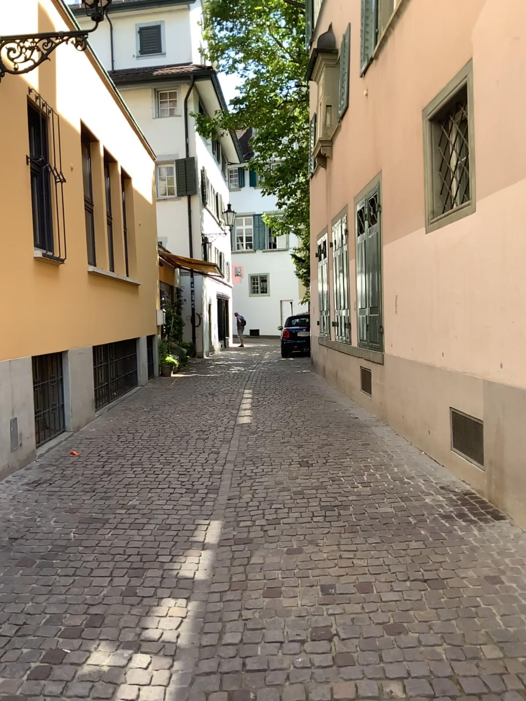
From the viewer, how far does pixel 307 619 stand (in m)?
2.75

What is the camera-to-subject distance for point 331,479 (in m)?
4.89

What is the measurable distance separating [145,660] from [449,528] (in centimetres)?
209

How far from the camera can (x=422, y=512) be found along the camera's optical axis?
13.2ft

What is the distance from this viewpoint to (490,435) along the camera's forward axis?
13.6 ft

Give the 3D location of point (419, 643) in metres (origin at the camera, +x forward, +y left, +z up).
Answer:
(2.50, -0.67, -1.27)

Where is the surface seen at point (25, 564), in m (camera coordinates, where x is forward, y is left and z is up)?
(3.40, 1.40, -1.26)

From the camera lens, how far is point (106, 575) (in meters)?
3.26

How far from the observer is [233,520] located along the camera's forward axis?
4.07 meters

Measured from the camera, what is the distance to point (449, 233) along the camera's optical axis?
4734 millimetres

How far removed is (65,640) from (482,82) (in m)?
4.20

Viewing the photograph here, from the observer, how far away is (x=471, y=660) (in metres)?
2.37

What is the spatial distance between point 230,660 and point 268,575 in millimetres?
764

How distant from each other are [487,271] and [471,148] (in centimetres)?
92

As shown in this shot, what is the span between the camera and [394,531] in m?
3.72

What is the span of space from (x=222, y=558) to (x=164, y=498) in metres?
1.21

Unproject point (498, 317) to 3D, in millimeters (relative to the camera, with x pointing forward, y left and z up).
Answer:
(3975, -1602, 210)
